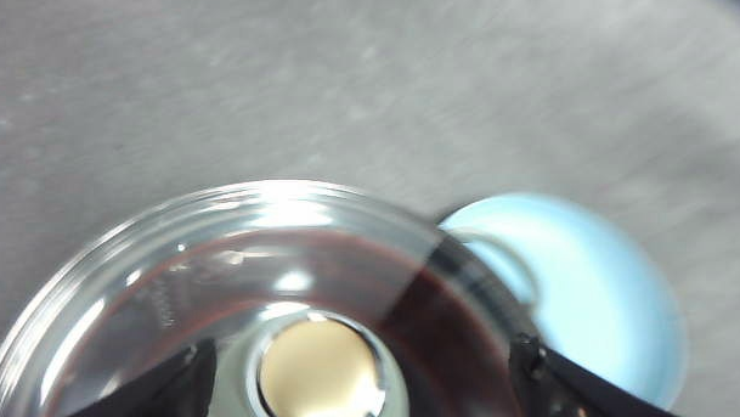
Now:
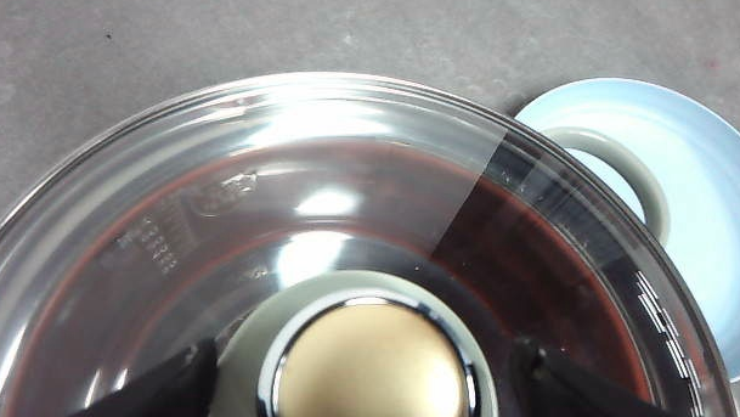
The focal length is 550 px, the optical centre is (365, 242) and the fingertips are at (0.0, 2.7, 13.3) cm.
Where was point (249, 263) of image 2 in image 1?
[232, 323]
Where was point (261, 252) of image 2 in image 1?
[242, 315]
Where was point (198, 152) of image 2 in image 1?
[200, 234]
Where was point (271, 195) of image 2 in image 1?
[253, 271]
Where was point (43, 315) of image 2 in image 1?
[76, 350]
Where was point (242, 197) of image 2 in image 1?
[230, 271]
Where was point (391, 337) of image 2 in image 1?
[334, 340]
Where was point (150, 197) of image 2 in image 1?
[161, 265]
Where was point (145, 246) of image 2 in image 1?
[153, 302]
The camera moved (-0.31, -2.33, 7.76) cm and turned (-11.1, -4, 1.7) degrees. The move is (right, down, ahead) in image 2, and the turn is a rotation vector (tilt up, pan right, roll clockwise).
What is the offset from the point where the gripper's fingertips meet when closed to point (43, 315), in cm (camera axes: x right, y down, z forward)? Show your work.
Match in image 1: (76, 350)
Lens distortion: small
Corrected for the turn = (76, 350) rotated by (11.1, 4, -1.7) degrees = (130, 248)
Parallax in x = 130 - 43 = 87 px
Pixels from centre = 130 - 365 = -235 px
Depth = (focal length * move right - pixels from centre * move ahead) / parallax = (550 * (-0.31) - (-235) * 7.76) / 87 = (-170.5 - (-1823.6)) / 87 = 1653.1 / 87 = 19.0 cm
Right of the camera = (x - centre x) * depth / focal length = (43 - 365) * 19.0 / 550 = -11.1 cm
Down from the camera = (y - centre y) * depth / focal length = (315 - 242) * 19.0 / 550 = 2.5 cm
From the fingertips = (right, down, depth) - fingertips = (-11.1, 2.5, 19.0) - (0.0, 2.7, 13.3) = (-11.1, -0.2, 5.7) cm
Between the fingers? no
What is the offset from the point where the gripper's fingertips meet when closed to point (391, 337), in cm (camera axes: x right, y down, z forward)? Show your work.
Match in image 1: (334, 340)
Lens distortion: small
Corrected for the turn = (334, 340) rotated by (11.1, 4, -1.7) degrees = (374, 233)
Parallax in y = 233 - 337 = -104 px
Pixels from centre = 233 - 242 = -9 px
Depth = (focal length * move down - pixels from centre * move ahead) / parallax = (550 * (-2.33) - (-9) * 7.76) / (-104) = (-1281.5 - (-69.84)) / (-104) = -1211.66 / (-104) = 11.7 cm
Right of the camera = (x - centre x) * depth / focal length = (391 - 365) * 11.7 / 550 = 0.6 cm
Down from the camera = (y - centre y) * depth / focal length = (337 - 242) * 11.7 / 550 = 2.0 cm
From the fingertips = (right, down, depth) - fingertips = (0.6, 2.0, 11.7) - (0.0, 2.7, 13.3) = (0.6, -0.7, -1.6) cm
Between the fingers? maybe
